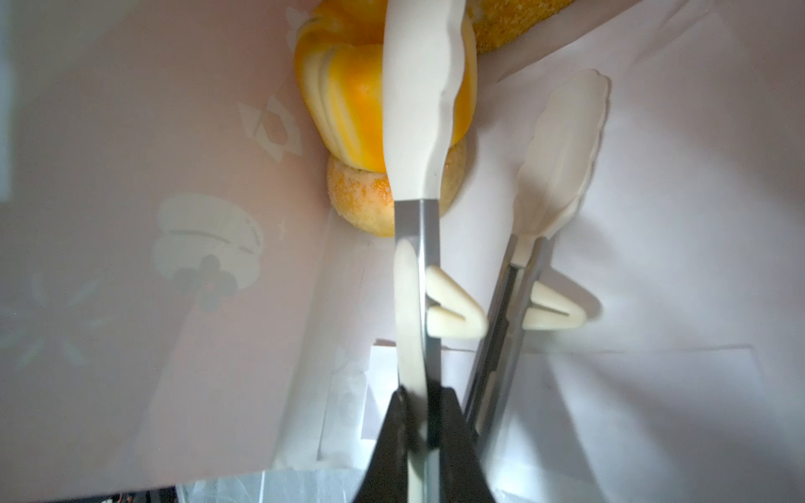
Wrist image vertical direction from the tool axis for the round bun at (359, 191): Up
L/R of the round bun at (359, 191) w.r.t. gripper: Left
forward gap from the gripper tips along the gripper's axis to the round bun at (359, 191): 9.5 cm
